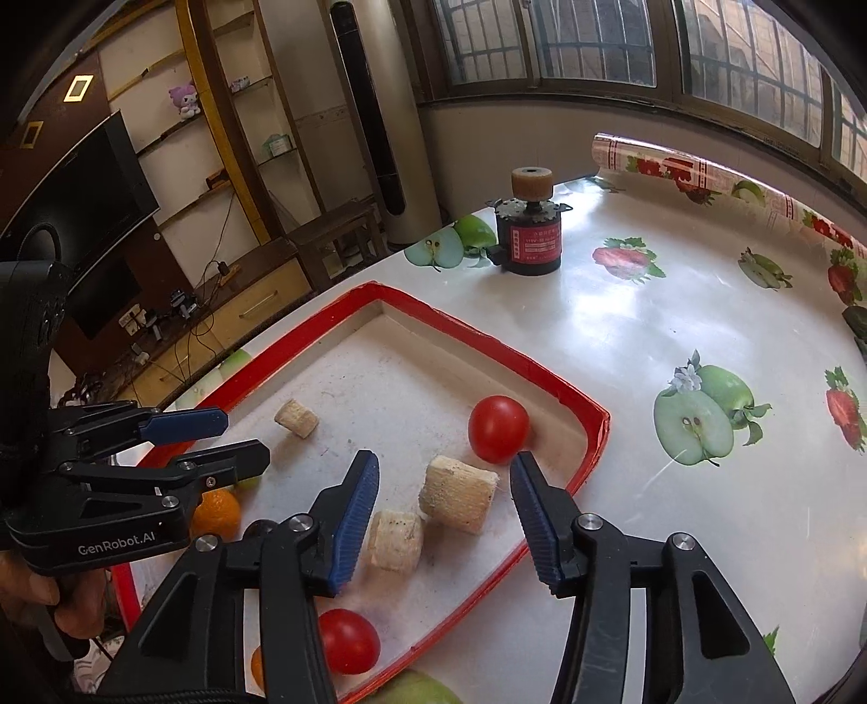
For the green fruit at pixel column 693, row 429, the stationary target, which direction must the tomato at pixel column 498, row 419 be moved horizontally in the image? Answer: right
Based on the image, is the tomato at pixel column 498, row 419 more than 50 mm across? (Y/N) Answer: N
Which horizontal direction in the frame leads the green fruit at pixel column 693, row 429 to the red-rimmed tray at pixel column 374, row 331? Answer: left
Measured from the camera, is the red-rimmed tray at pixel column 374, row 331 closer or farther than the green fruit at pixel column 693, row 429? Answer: farther
